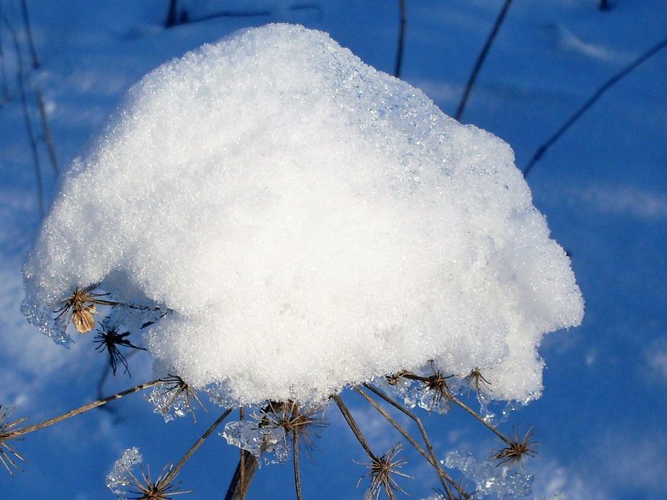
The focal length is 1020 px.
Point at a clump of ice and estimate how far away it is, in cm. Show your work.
Pixel: (305, 229)
Endpoints: (63, 182), (573, 284)
Span in pixels = √((573 - 63)² + (284 - 182)²) = 520 px
Real span ≈ 9.2 cm
Distance = focal length × real span / span in pixels = 1020 × 9.2 / 520 = 18.0 cm
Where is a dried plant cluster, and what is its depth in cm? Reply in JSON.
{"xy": [284, 438], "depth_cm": 18.9}
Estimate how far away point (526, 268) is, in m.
0.19
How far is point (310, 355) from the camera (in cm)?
17.5
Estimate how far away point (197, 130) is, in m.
0.18
